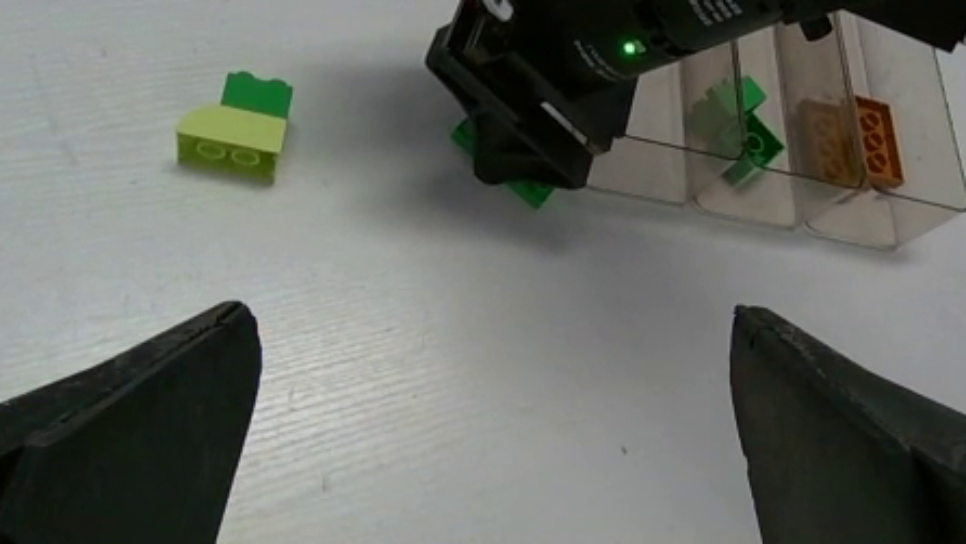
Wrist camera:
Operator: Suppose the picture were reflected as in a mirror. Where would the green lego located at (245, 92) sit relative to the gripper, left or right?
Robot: right
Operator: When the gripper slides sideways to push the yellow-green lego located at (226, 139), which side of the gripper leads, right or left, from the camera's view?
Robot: left
